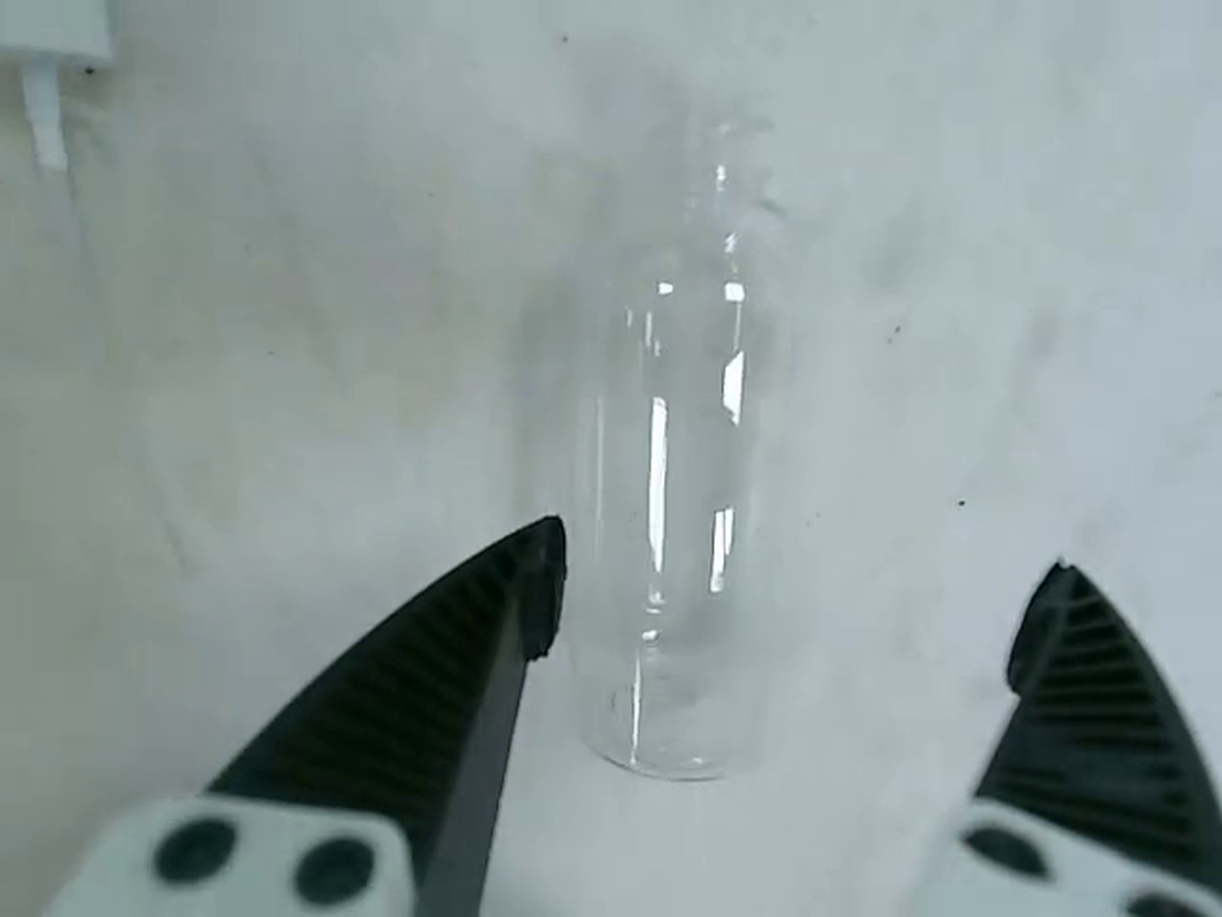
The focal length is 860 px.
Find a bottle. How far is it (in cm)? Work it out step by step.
Location: (669, 667)
Endpoints: (579, 449), (751, 447)
Span in the image = sqrt((751 - 579)^2 + (449 - 447)^2) = 172 px
Actual span: about 3.6 cm
Depth = focal length * actual span / span in the image = 860 * 3.6 / 172 = 18.0 cm
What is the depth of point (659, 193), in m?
0.163
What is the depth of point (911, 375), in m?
0.172
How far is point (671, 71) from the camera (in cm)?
15.6
